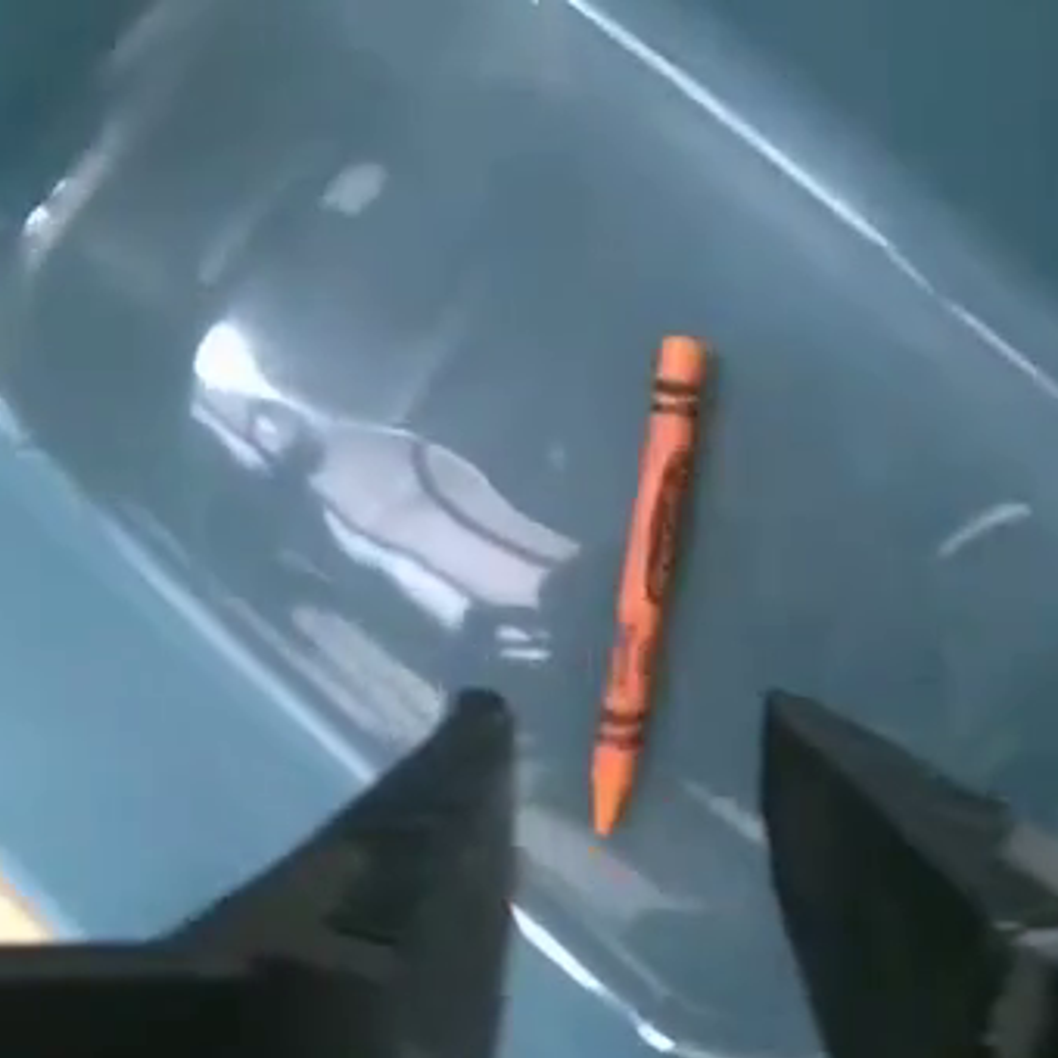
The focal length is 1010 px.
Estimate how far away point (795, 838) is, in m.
0.09
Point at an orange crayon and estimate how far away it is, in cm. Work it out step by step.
Position in the image: (679, 368)
Edges: (603, 832), (688, 341)
Span in the image = √((688 − 603)² + (832 − 341)²) = 498 px
Actual span ≈ 9.4 cm
Depth = focal length × actual span ÷ span in the image = 1010 × 9.4 ÷ 498 = 19.1 cm
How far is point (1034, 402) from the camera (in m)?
0.18
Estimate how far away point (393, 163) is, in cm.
19.9
